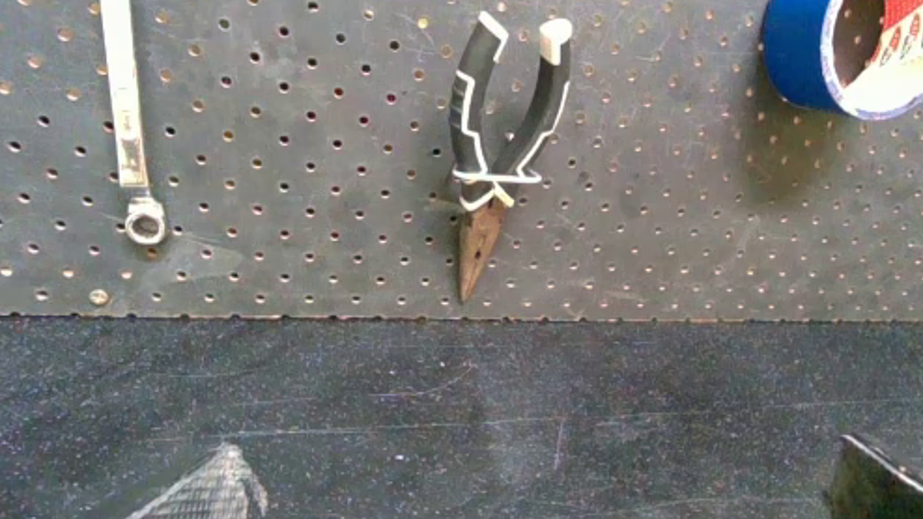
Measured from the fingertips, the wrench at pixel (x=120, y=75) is 0.28 meters away.
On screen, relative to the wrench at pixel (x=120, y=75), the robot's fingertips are lower.
